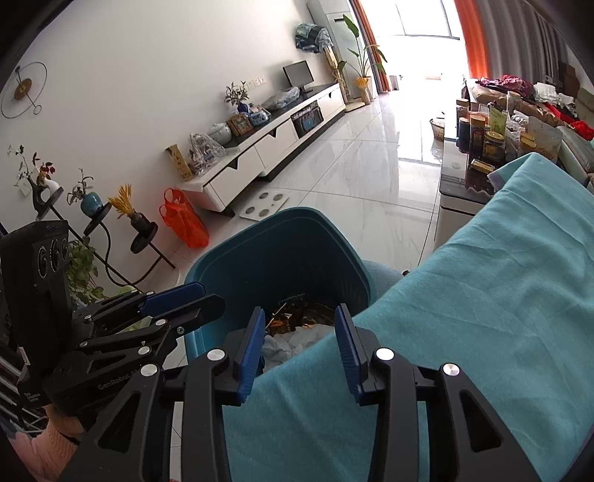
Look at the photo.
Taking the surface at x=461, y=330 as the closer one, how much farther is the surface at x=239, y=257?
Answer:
My estimate is 0.196 metres.
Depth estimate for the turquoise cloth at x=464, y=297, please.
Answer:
Around 0.111 metres.
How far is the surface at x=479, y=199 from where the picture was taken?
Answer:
0.514 metres.
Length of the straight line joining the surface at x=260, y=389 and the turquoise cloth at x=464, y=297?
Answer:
About 0.135 metres apart.
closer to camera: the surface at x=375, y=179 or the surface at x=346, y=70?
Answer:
I'd say the surface at x=375, y=179.
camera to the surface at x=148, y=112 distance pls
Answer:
Roughly 1.064 metres from the viewpoint.
